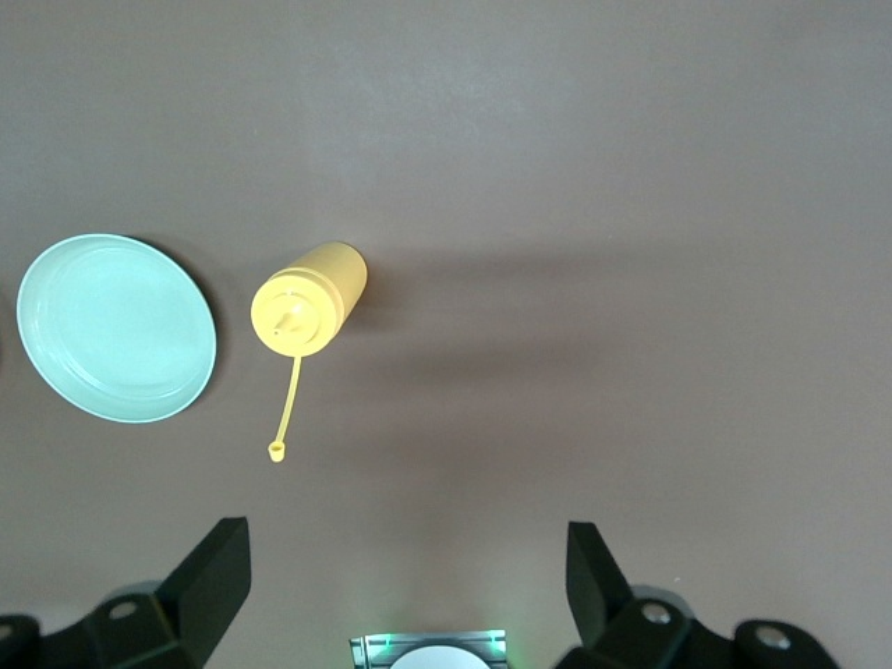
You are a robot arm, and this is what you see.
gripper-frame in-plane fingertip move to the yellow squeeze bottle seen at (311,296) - 84 mm to the left, then 63 mm up.
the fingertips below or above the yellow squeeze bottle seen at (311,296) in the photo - Below.
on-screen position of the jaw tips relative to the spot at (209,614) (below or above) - Above.
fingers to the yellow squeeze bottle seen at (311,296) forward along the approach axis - 225 mm.
